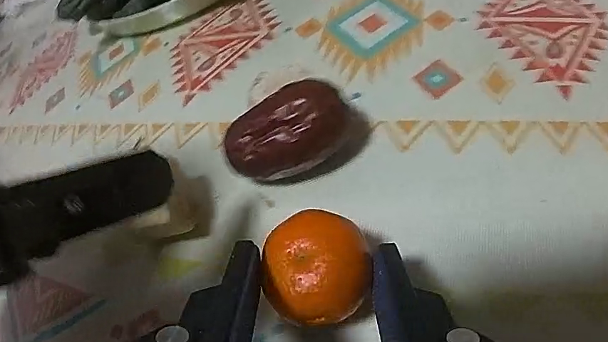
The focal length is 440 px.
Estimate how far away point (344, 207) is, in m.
0.159
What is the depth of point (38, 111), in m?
0.274
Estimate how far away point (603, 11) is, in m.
0.188
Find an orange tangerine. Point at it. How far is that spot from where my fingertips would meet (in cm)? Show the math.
Where the fingertips would meet: pixel (314, 260), depth ≈ 12.9 cm
Orange tangerine: pixel (314, 266), depth ≈ 11.3 cm
Forward = object depth − fingertip depth = 11.3 − 12.9 = -1.6 cm
Right of the fingertips ≈ 0.0 cm
Down from the fingertips ≈ -0.3 cm
Total distance = √(forward² + right² + down²) = √((-1.6)² + 0.0² + (-0.3)²) = 1.6 cm
